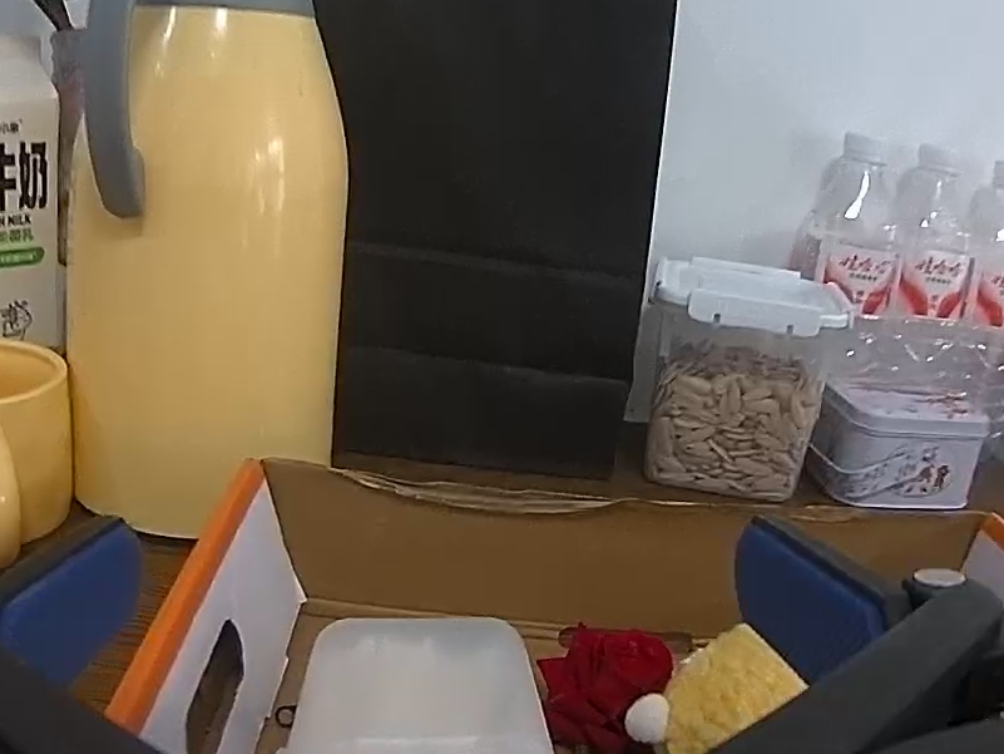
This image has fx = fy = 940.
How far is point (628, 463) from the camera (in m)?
0.578
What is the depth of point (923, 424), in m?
0.524
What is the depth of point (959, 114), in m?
0.607
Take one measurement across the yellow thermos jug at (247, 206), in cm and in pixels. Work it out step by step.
Physical size ≈ 13.0 cm
Edges: (71, 196), (345, 213)
Size in the image = sqrt((345 - 71)^2 + (213 - 196)^2) = 275 px
